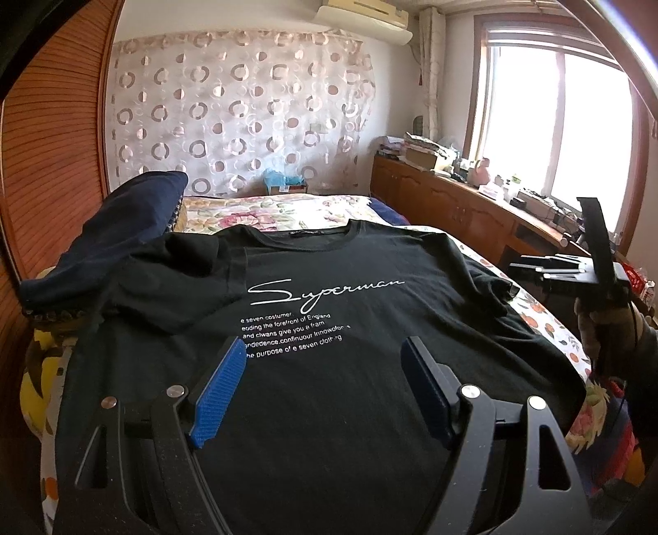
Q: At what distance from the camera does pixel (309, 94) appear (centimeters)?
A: roughly 163.3 centimeters
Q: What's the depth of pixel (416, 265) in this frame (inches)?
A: roughly 14.3 inches
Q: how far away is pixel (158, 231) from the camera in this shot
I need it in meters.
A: roughly 0.238 meters
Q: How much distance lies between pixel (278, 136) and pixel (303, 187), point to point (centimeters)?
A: roughly 48.6 centimeters
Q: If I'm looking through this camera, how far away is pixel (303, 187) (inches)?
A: roughly 71.1 inches
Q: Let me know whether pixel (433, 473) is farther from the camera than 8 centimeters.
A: yes
